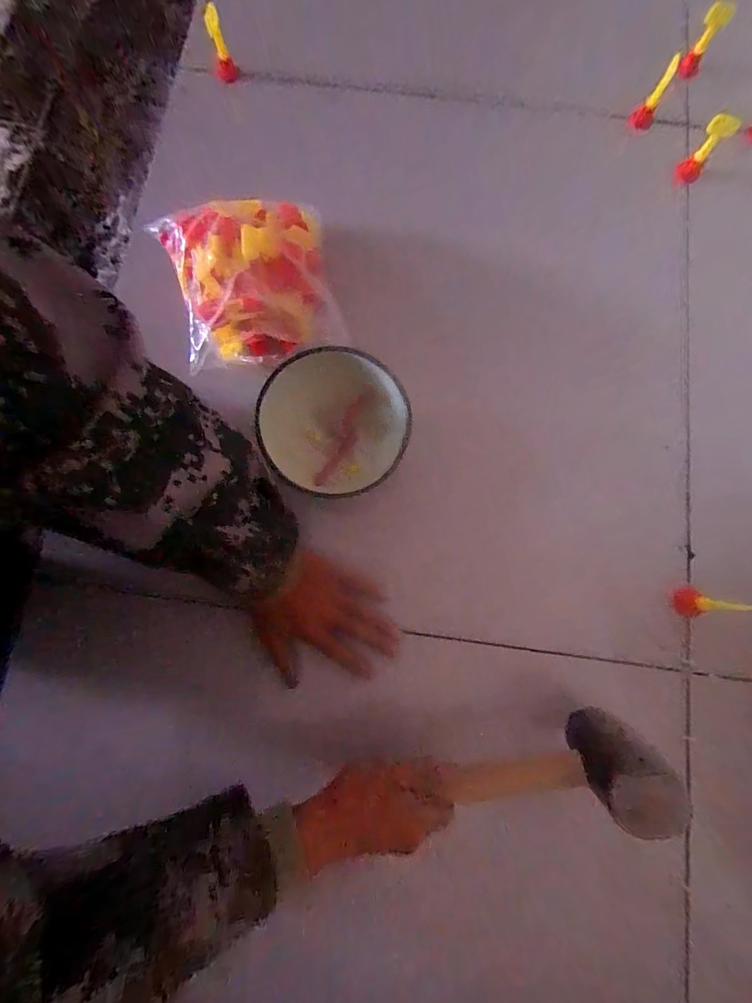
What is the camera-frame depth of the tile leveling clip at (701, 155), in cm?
56.9
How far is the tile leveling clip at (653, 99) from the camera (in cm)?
58.9
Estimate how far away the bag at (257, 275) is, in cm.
49.4
